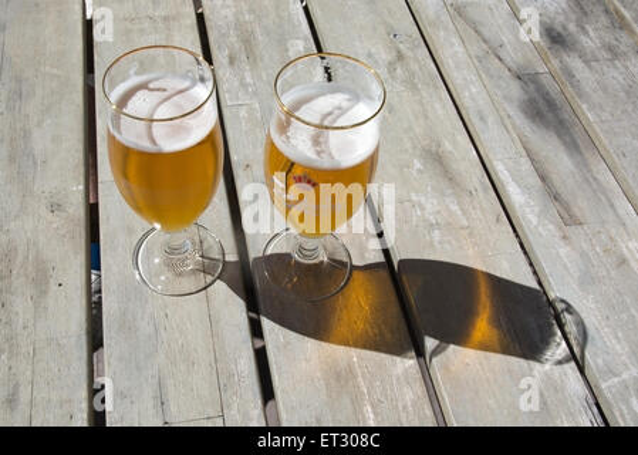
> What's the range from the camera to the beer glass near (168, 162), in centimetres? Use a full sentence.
Measured from the camera, the beer glass near (168, 162) is 61.4 centimetres away.
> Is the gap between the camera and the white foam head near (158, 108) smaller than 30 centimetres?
nope
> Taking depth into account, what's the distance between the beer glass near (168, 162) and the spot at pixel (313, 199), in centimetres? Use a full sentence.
The Euclidean distance from the beer glass near (168, 162) to the spot at pixel (313, 199) measures 9.4 centimetres.
